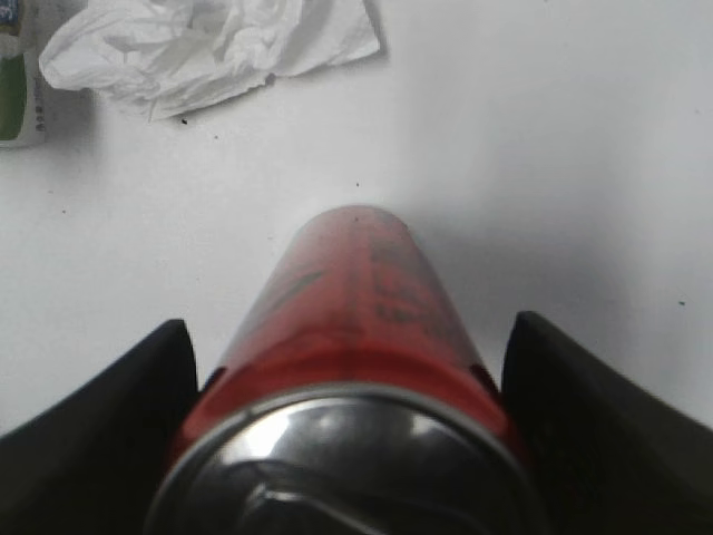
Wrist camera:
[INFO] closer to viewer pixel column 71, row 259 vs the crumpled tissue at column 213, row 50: The crumpled tissue at column 213, row 50
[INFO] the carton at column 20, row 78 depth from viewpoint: 18 cm
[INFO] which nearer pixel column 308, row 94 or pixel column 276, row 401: Pixel column 276, row 401
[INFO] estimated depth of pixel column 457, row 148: 20 cm
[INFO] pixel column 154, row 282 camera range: 22 cm
